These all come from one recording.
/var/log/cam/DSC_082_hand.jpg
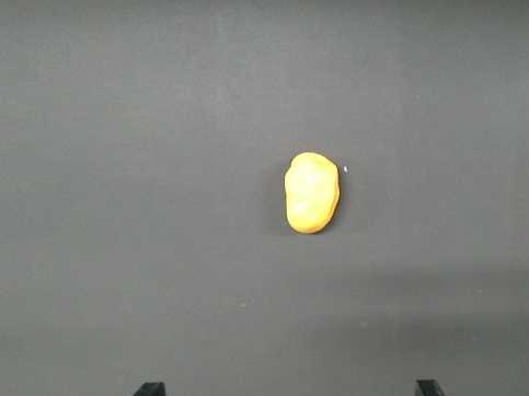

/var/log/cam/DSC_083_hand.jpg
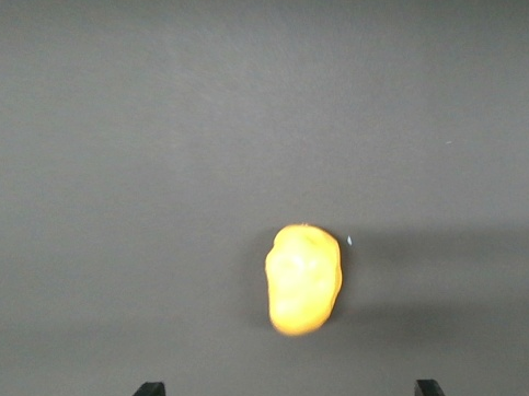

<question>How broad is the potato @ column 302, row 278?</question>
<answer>0.062 meters</answer>
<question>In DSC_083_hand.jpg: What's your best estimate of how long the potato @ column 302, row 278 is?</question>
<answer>0.089 meters</answer>
